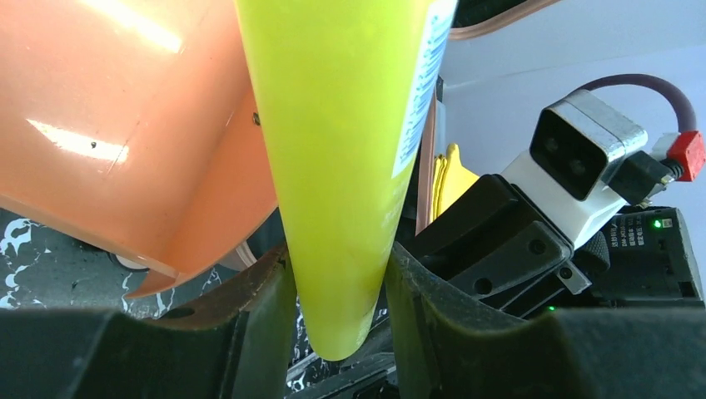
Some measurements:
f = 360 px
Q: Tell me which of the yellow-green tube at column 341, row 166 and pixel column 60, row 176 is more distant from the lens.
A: pixel column 60, row 176
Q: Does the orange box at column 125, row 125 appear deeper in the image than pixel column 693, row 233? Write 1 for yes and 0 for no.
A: 0
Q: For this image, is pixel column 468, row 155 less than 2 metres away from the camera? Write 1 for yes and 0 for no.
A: 1
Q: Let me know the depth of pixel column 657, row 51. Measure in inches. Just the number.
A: 31.0
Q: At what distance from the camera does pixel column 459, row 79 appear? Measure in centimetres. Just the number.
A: 101.4
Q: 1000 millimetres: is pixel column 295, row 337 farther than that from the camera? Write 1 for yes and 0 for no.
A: 0
